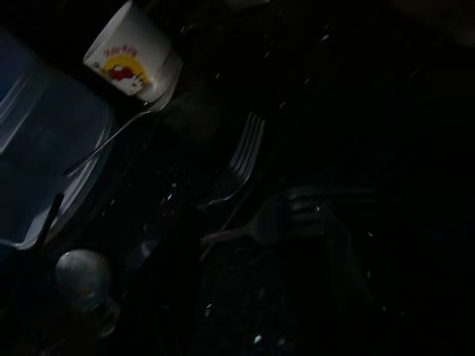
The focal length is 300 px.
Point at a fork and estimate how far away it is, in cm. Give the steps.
Position in the image: (238, 170)
Endpoints: (218, 202), (263, 118)
Size in pixels = √((263 - 218)² + (202 - 118)²) = 95 px
Real size ≈ 6.6 cm
Depth = focal length · real size / size in pixels = 300 · 6.6 / 95 = 20.8 cm
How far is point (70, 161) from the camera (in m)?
0.362
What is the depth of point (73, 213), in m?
0.349
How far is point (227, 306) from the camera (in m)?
0.155
